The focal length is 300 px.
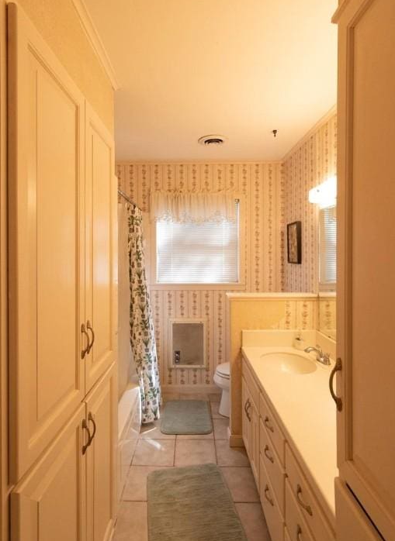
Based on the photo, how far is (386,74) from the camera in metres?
0.54

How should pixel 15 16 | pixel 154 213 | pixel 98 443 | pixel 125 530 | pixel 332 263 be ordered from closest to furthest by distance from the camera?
pixel 15 16 < pixel 98 443 < pixel 125 530 < pixel 332 263 < pixel 154 213

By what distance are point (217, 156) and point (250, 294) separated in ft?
5.23

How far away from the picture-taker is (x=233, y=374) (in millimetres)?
2328

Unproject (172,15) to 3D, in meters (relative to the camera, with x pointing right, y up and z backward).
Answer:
(-0.11, 1.12, -1.29)

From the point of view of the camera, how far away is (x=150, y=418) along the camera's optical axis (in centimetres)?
266

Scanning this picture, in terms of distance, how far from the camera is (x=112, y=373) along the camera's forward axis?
5.14 feet

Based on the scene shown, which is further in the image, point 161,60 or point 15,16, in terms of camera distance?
point 161,60

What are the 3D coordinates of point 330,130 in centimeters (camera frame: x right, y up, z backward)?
(97, 102, -215)

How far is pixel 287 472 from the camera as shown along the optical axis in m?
1.24

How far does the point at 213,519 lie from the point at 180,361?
5.52ft

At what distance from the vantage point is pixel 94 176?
128 cm

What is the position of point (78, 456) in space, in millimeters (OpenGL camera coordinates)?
(-441, -689, -1120)

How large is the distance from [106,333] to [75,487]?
61cm

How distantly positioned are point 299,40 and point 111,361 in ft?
6.10

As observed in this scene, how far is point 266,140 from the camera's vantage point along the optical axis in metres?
2.69

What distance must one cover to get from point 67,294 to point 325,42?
1678 millimetres

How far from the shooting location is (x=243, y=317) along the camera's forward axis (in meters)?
2.32

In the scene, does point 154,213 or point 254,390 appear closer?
point 254,390

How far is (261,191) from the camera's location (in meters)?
3.26

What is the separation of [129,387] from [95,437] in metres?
1.39

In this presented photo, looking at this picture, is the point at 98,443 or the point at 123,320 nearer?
the point at 98,443

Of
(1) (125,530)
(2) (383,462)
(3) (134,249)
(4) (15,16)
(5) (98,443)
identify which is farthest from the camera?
(3) (134,249)
